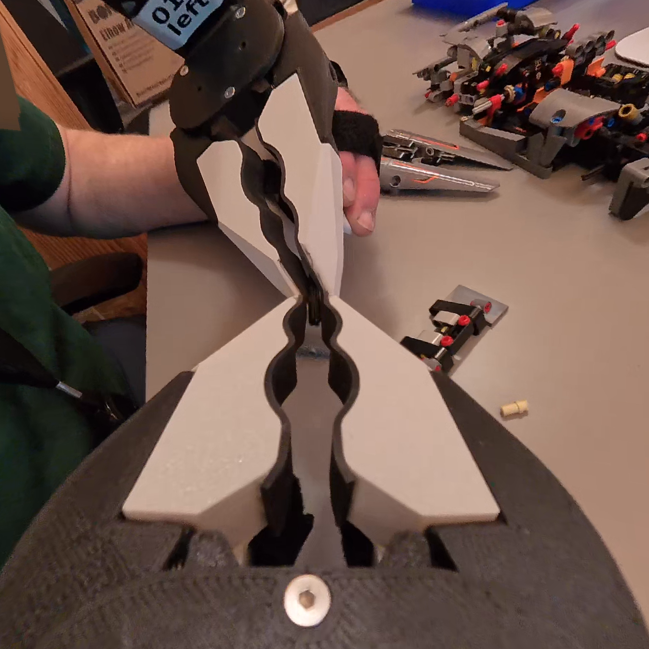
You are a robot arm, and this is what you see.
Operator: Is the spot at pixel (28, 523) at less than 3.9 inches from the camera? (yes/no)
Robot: no
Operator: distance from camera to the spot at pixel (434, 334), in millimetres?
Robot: approx. 214 millimetres
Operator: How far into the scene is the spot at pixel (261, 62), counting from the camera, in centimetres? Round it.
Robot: approx. 18 centimetres
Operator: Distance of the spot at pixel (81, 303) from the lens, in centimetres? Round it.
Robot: approx. 46 centimetres
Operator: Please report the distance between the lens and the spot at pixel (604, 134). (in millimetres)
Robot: approx. 258 millimetres
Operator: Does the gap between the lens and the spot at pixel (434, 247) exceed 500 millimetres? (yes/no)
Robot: no
